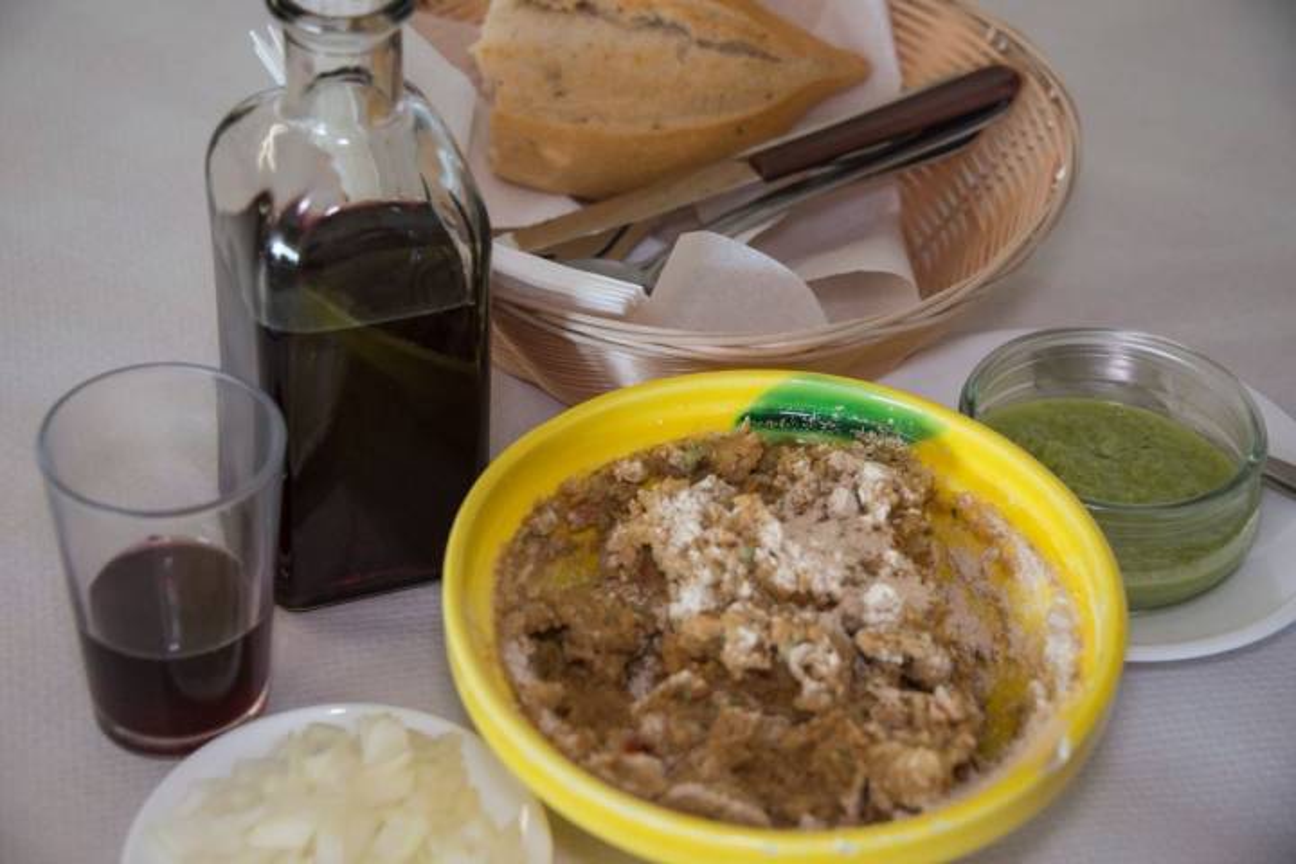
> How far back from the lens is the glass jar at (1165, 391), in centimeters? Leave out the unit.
69.9
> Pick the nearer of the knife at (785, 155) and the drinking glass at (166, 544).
drinking glass
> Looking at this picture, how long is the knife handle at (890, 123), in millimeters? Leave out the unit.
85
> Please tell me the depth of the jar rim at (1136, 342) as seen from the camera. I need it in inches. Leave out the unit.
27.6
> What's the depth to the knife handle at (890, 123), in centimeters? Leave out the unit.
75.2
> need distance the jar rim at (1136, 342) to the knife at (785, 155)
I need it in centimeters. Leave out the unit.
12.3
